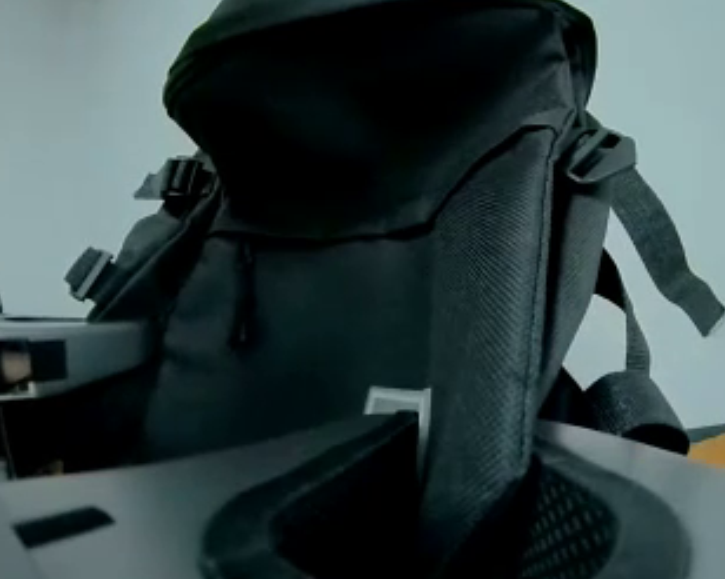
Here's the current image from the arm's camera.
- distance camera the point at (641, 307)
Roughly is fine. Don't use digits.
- forty-eight centimetres
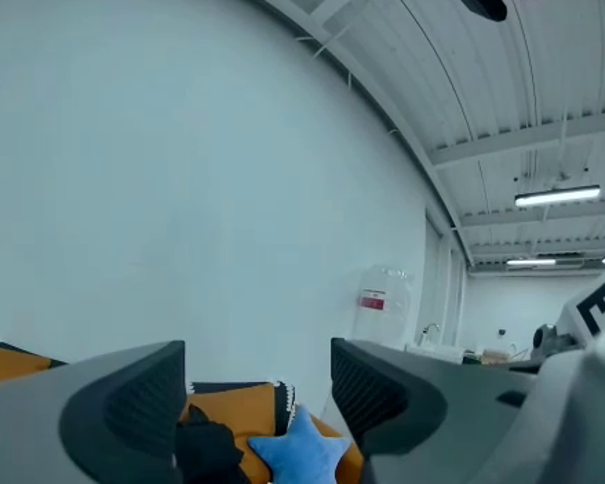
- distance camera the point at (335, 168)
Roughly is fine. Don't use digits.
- one hundred twenty-one centimetres
